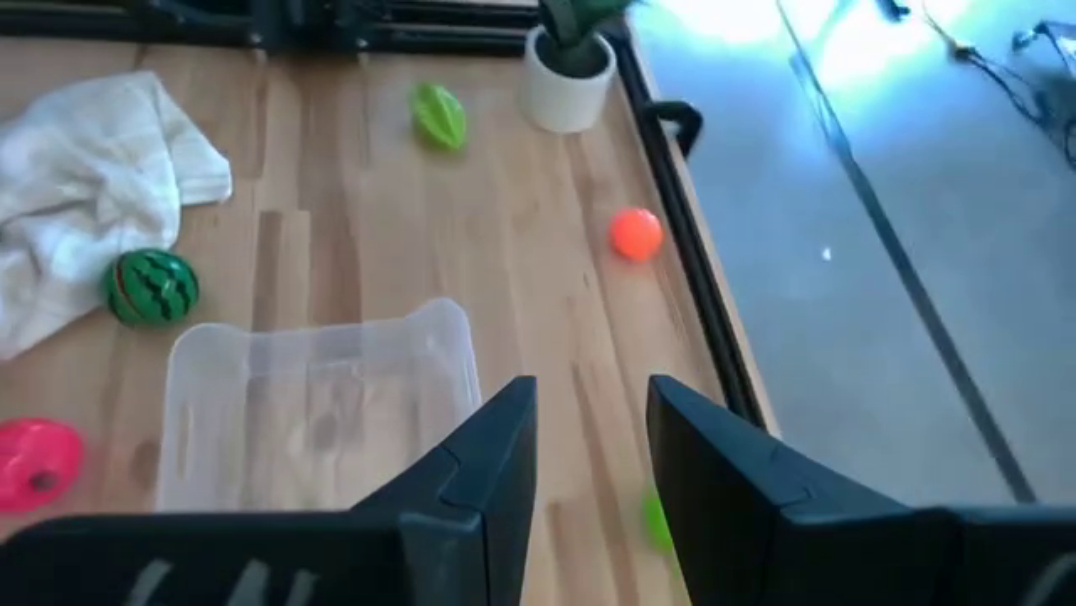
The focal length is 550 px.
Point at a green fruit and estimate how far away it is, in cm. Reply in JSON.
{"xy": [152, 292], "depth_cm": 40.6}
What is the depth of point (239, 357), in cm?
44.4
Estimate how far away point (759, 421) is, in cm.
49.4
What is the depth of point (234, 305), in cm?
46.3
